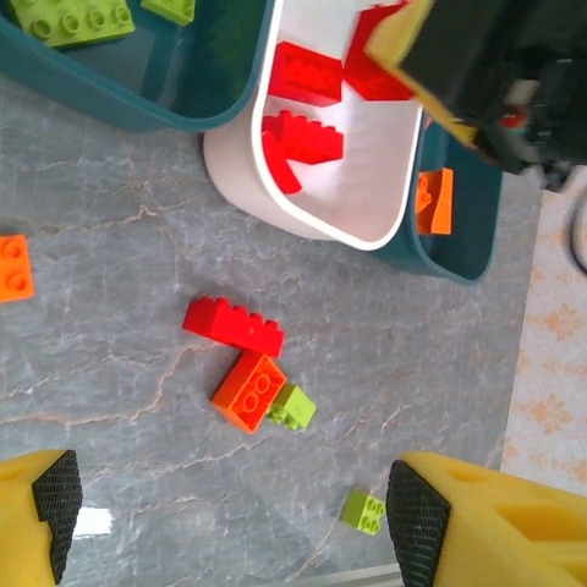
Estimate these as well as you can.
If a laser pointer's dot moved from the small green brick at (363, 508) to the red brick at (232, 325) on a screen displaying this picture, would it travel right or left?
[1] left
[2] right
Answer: [1] left
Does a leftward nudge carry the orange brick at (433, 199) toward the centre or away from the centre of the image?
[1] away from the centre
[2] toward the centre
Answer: [2] toward the centre
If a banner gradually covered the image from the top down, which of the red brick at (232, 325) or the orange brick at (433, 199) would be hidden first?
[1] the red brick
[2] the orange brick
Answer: [2] the orange brick
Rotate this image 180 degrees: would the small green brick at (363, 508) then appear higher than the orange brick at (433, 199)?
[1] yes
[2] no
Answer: [1] yes
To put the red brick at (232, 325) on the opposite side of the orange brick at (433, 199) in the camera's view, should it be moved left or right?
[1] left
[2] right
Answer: [2] right
